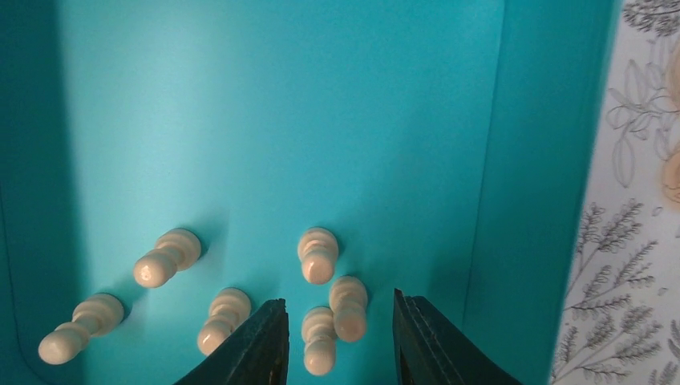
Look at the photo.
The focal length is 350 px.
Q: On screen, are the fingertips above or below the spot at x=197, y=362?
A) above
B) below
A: A)
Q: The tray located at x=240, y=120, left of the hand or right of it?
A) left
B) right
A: A)
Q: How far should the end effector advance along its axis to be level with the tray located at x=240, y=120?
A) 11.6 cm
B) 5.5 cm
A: B)
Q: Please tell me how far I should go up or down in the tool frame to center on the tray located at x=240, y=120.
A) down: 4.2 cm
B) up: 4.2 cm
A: B)
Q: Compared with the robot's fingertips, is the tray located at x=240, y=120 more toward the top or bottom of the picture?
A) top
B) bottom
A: A)
